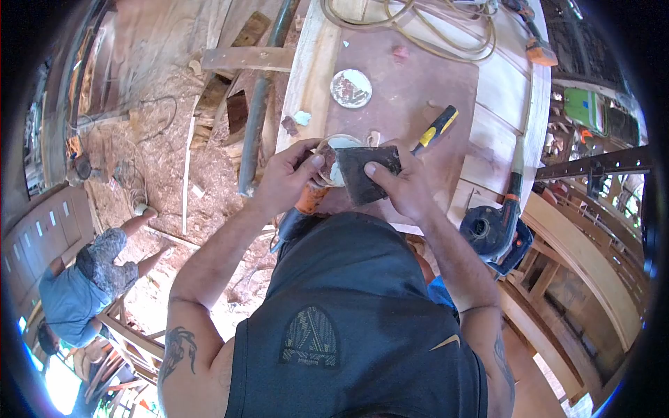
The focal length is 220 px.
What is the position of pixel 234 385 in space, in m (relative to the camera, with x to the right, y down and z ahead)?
(-0.085, 0.147, 0.134)

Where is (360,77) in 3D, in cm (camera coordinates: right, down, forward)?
(6.2, -29.7, 37.1)

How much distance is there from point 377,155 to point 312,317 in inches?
9.52

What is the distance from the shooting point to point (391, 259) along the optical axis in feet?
0.947

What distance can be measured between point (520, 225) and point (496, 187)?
146 millimetres

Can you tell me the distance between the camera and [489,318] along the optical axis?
0.263m

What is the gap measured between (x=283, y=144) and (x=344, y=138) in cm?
17.3

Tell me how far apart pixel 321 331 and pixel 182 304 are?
9.24 inches

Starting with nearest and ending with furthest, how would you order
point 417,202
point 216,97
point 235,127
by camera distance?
point 417,202
point 216,97
point 235,127

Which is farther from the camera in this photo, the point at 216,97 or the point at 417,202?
the point at 216,97

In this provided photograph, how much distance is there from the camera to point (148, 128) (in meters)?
1.076

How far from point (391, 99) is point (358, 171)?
210mm

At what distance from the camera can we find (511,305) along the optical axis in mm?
1269

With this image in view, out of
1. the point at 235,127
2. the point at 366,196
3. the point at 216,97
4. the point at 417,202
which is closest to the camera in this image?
the point at 417,202

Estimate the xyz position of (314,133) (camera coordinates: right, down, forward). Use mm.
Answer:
(-34, -184, 427)

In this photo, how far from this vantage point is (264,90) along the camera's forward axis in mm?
461

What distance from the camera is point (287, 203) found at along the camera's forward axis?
0.318 meters

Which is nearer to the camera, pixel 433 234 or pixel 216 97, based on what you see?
pixel 433 234

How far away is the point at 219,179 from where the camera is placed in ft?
4.285

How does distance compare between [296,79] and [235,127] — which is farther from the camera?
[235,127]

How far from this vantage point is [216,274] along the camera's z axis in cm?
31.2

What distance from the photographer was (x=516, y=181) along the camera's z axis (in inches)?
14.96

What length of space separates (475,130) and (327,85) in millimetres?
383
